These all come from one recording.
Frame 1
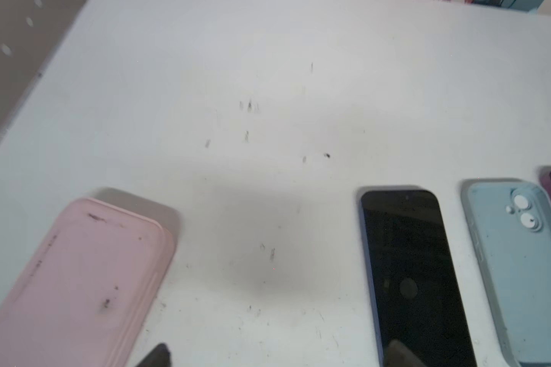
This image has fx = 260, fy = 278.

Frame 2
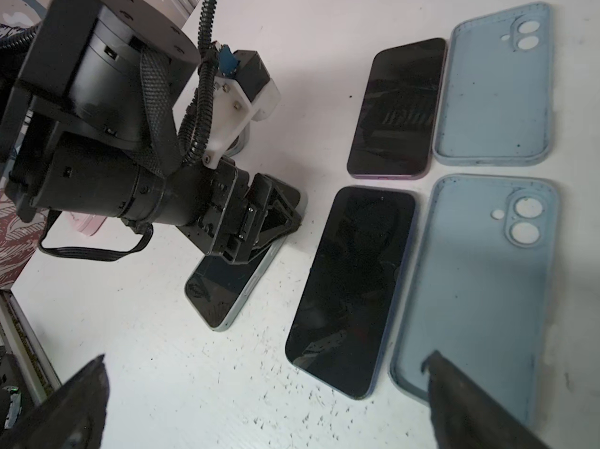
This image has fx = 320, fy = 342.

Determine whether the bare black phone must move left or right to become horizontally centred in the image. Left.
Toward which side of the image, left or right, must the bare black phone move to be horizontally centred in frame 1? Left.
